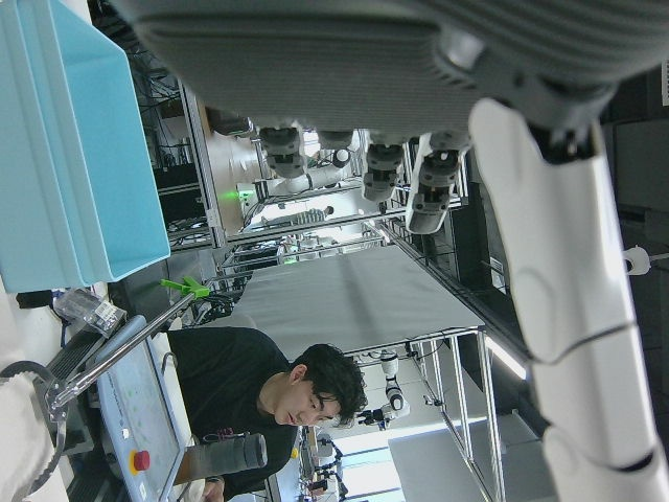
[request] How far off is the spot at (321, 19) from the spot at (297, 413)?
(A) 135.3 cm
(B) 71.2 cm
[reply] A
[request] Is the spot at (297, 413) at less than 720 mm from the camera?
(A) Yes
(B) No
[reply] B
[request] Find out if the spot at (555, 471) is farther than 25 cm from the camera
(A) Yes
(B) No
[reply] B
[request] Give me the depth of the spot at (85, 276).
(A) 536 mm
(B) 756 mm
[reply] A
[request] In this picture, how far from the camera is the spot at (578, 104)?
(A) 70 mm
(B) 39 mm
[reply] A
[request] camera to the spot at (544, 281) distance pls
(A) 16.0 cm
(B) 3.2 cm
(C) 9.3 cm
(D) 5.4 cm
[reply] C
